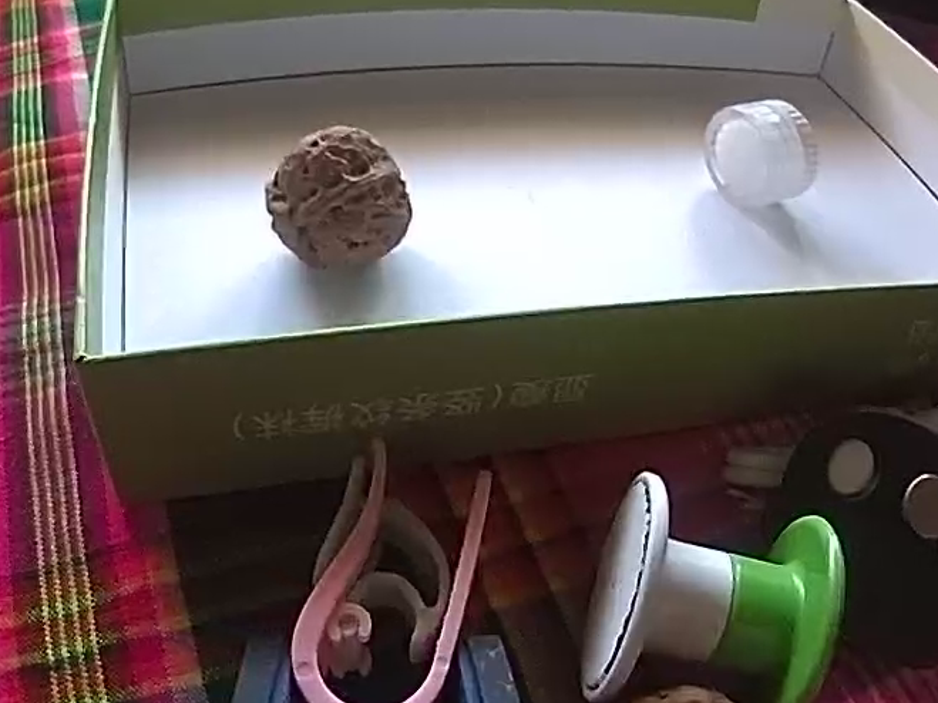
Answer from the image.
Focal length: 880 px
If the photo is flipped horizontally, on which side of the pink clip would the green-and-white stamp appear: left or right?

left

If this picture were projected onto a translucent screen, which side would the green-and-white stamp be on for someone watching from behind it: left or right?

left

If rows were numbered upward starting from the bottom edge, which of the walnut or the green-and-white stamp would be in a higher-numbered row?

the walnut

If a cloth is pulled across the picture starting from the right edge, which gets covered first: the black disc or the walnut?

the black disc

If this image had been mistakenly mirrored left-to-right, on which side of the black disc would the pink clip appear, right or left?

right

